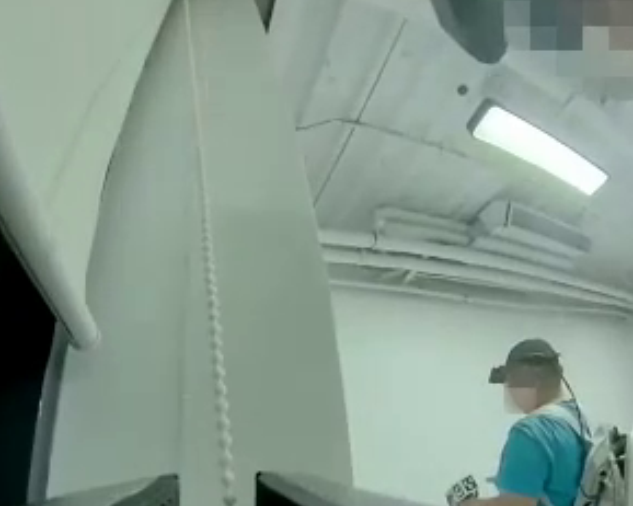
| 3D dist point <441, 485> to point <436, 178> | 1.89 m. |
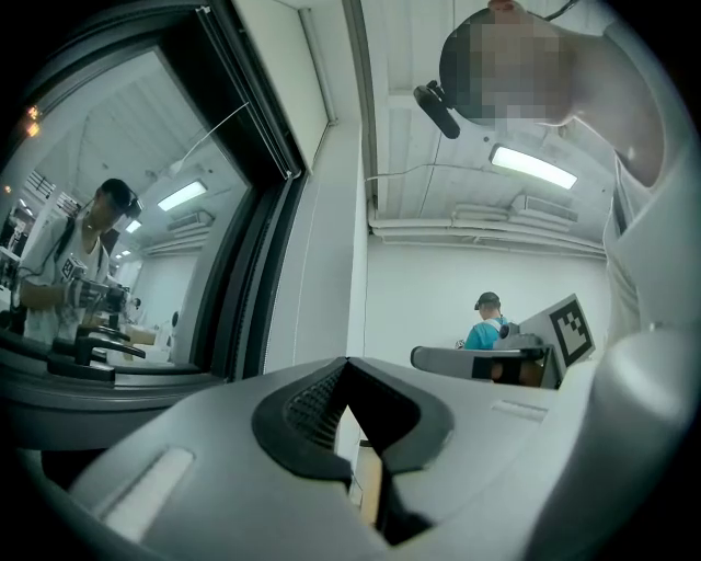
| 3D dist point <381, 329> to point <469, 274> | 1.35 m. |
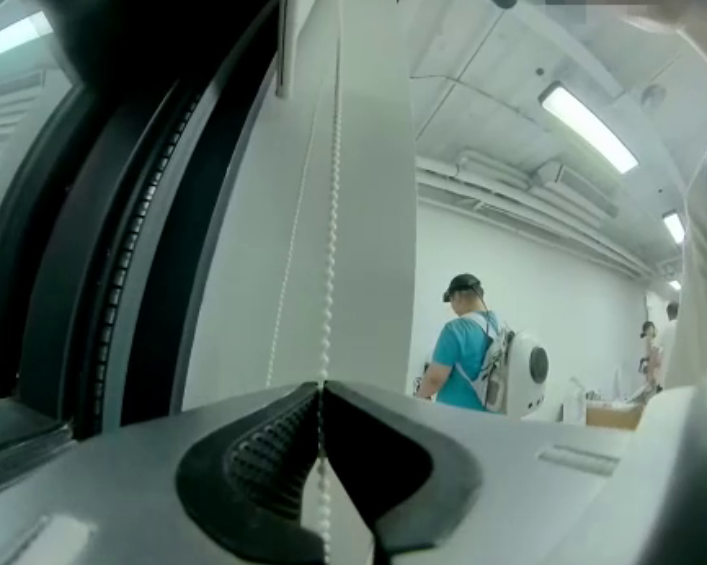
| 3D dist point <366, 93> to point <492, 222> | 2.47 m. |
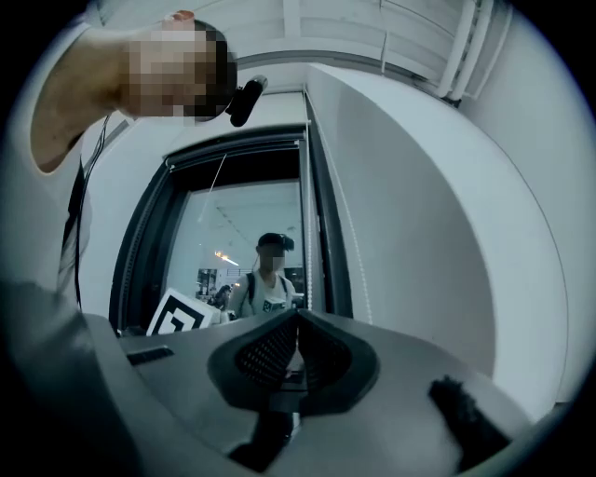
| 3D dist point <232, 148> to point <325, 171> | 0.40 m. |
